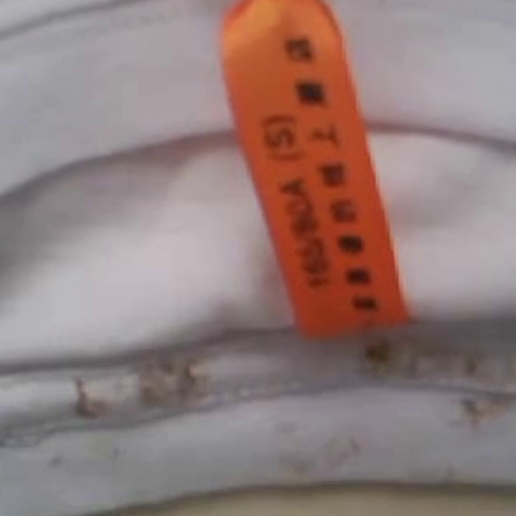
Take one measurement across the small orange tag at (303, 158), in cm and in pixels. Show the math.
Actual size ≈ 1.4 cm
Edge pixels: (250, 172), (365, 144)
Apparent size = √((365 - 250)² + (172 - 144)²) = 118 px
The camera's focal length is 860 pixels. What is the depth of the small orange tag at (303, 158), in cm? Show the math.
Depth = focal length · actual size / apparent size = 860 · 1.4 / 118 = 10.2 cm
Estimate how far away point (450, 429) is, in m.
0.125
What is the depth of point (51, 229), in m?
0.120
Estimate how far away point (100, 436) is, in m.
0.126
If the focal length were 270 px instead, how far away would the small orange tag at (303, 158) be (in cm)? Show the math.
Depth = focal length · actual size / apparent size = 270 · 1.4 / 118 = 3.2 cm
